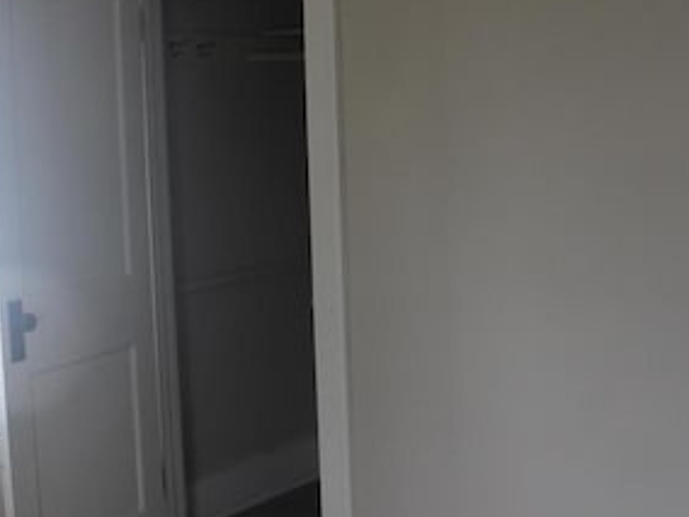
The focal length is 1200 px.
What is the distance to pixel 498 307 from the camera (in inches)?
135

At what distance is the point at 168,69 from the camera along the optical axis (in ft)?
14.3

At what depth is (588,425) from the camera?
3305 millimetres

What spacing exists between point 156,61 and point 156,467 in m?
1.38

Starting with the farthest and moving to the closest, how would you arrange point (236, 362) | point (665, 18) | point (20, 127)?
point (236, 362) > point (20, 127) > point (665, 18)

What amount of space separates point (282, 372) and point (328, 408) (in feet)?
4.09

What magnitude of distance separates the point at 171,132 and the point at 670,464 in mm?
2189

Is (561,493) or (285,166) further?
(285,166)

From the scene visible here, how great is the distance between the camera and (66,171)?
3.80 m

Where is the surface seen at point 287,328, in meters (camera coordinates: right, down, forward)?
(-0.23, 0.29, 5.01)

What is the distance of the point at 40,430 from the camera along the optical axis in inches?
147

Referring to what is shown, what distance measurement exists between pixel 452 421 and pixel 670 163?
101cm

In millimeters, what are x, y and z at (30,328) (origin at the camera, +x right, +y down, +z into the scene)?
(-928, 207, 3673)

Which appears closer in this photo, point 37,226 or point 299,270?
point 37,226

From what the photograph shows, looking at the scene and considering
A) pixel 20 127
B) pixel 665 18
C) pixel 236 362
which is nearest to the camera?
pixel 665 18

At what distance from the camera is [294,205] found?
5024 mm

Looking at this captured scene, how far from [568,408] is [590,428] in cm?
8

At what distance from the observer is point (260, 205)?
191 inches

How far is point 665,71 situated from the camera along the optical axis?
3071mm

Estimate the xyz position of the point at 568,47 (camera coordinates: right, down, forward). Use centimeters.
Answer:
(61, -58, 321)

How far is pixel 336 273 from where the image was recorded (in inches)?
145

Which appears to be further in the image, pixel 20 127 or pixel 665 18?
pixel 20 127

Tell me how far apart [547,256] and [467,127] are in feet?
1.44
